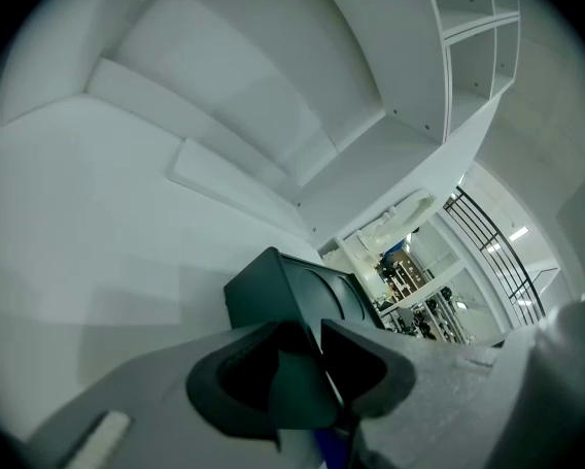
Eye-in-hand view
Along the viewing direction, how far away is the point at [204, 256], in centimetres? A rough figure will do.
About 17 cm

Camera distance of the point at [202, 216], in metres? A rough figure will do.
About 0.20 m

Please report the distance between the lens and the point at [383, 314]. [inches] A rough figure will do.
About 103 in

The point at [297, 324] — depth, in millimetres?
About 110 mm

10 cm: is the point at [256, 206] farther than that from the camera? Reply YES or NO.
YES

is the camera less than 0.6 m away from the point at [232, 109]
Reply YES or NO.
YES

